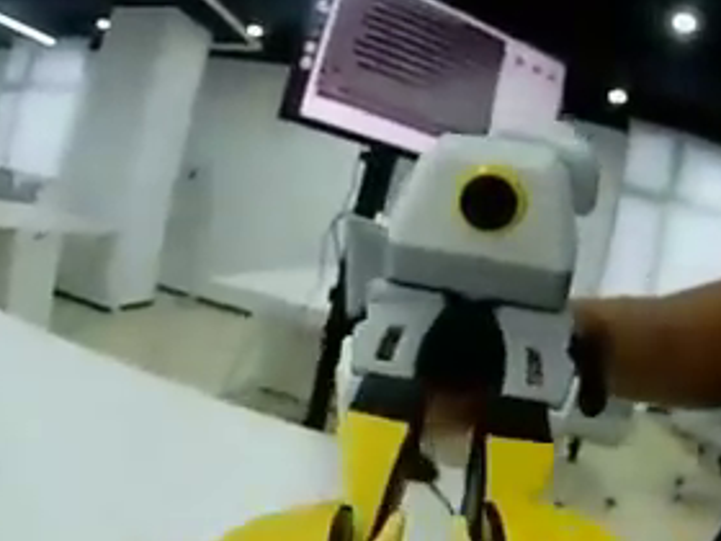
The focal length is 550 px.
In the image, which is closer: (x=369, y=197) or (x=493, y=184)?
(x=493, y=184)

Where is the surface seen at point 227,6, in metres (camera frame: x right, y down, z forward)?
(-1.137, -2.173, 4.054)

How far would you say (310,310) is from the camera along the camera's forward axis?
230.8 centimetres

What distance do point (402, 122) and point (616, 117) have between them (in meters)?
4.47

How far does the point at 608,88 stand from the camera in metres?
4.20

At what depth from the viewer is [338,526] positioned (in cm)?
9.8

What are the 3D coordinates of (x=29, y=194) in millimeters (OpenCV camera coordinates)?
(-3046, -682, 4288)

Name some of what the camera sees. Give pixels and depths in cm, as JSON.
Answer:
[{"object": "stand", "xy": [374, 186], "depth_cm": 116.2}]

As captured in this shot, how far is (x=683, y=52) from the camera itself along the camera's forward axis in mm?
3207

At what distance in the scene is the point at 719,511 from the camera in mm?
2377

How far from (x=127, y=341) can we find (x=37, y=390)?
9.803ft

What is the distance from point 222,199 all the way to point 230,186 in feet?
0.47

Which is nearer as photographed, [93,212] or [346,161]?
[93,212]

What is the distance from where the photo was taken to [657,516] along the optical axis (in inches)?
91.33

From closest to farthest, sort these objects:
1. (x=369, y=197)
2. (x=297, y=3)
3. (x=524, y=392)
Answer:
(x=524, y=392)
(x=369, y=197)
(x=297, y=3)

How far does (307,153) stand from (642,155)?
313.8 centimetres

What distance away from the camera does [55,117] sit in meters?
4.76

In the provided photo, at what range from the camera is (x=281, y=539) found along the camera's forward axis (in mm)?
90
